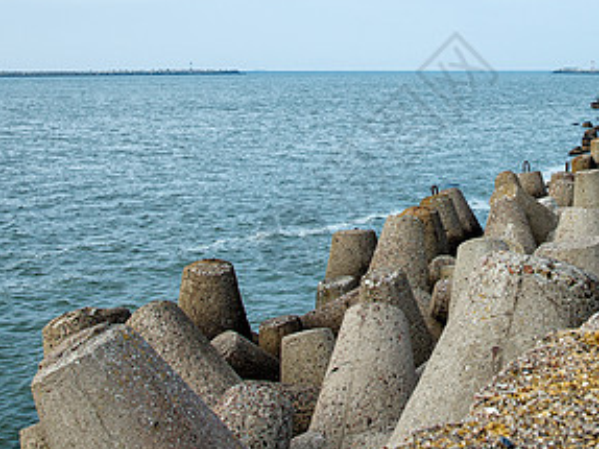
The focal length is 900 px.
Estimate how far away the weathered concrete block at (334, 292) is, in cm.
800.8
